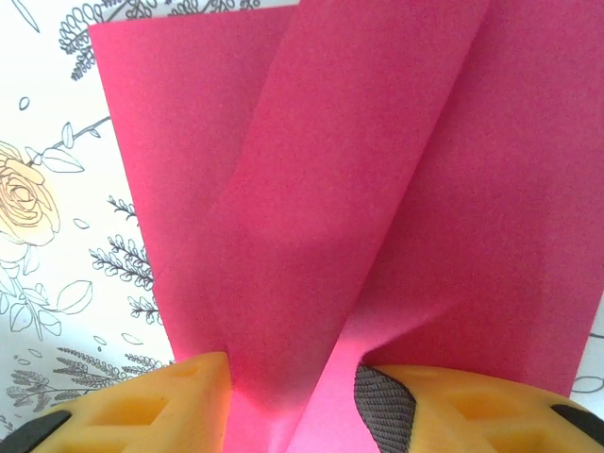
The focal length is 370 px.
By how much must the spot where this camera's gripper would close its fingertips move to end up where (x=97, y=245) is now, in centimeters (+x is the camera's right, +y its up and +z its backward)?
(-5.5, 3.1, -0.2)

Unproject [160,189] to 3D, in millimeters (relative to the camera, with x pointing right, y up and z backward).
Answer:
(-32, 8, -81)

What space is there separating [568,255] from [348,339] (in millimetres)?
46

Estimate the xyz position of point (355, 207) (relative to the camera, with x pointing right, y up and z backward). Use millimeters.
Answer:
(9, 3, -67)

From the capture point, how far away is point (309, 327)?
0.266 feet

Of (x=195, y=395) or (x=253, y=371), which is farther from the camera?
(x=253, y=371)

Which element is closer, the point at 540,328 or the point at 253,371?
the point at 540,328

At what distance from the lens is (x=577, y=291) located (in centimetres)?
6.5

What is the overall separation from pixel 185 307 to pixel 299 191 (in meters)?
0.048

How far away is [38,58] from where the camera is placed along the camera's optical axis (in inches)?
3.01

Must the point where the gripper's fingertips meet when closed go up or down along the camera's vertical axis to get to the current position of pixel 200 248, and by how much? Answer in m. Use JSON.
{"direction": "up", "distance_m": 0.030}

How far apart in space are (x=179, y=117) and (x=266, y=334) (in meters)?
0.051

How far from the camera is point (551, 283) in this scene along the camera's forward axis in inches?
2.58

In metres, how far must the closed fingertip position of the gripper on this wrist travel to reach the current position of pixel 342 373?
0.009

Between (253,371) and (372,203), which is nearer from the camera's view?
(372,203)

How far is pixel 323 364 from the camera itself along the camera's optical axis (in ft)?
0.284

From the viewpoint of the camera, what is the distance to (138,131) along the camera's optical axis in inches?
3.00

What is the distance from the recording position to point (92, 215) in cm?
9.1

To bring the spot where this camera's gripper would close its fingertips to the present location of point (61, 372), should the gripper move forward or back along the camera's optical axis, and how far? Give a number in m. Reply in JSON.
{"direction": "forward", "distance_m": 0.033}

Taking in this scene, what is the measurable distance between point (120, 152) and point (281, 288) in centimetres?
4.6

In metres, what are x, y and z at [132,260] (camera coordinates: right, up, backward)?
(-0.044, -0.009, -0.093)

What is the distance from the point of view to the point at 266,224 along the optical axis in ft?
0.244

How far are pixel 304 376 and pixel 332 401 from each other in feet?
0.040

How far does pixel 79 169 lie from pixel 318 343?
0.069 m

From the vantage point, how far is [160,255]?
0.089 m
